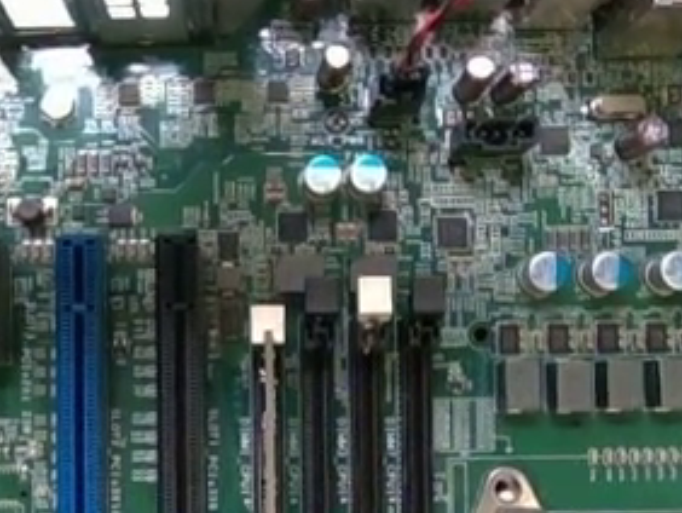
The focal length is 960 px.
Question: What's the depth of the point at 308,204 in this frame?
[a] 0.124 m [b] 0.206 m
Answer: [b] 0.206 m

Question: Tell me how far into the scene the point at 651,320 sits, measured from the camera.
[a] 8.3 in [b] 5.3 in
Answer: [a] 8.3 in

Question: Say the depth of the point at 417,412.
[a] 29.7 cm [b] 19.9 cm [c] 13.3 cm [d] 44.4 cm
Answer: [b] 19.9 cm

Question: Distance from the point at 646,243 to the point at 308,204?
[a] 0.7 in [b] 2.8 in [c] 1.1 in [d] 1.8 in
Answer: [b] 2.8 in

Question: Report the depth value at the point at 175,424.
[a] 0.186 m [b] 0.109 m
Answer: [a] 0.186 m

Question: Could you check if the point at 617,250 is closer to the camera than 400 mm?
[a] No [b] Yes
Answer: [b] Yes

